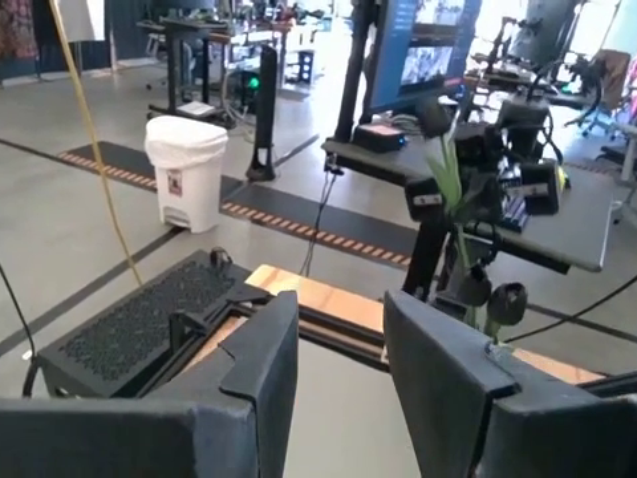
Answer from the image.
i need the depth for the point at column 320, row 229
Options: 2.8 m | 1.9 m
2.8 m
What's the range from the camera to the point at column 396, row 333?
Options: 0.3 m | 0.2 m | 0.1 m
0.1 m
So how far away from us is the point at column 206, row 24 in this picture?
Options: 1.9 m | 3.9 m | 2.7 m
3.9 m
Give the depth of the point at column 365, row 106 relative to the camera.
Options: 1.9 m | 1.1 m
1.1 m
Please determine whether the point at column 98, row 279 is closer to the camera than the point at column 259, row 128.
Options: Yes | No
Yes
What's the z-distance of the point at column 325, row 405 from the camera?
Options: 0.6 m | 1.3 m
0.6 m
